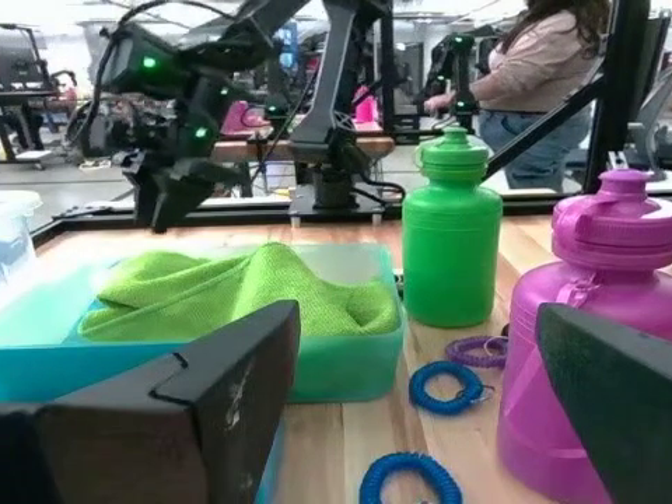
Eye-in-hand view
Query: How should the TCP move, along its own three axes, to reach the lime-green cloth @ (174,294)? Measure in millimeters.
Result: The gripper should go 181 mm to the left, 106 mm down and 256 mm forward.
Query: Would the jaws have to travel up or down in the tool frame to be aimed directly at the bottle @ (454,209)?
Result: In the gripper frame, pointing straight at the bottle @ (454,209) requires the gripper to move down.
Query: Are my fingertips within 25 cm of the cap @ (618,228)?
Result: Yes.
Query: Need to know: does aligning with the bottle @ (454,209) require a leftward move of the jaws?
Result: No.
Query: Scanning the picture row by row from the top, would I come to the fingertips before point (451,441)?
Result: Yes.
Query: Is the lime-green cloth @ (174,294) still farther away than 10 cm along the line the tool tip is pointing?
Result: Yes.
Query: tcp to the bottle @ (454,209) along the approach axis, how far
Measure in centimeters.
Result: Looks like 27.5 cm.
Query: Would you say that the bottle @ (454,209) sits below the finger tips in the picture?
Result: No.
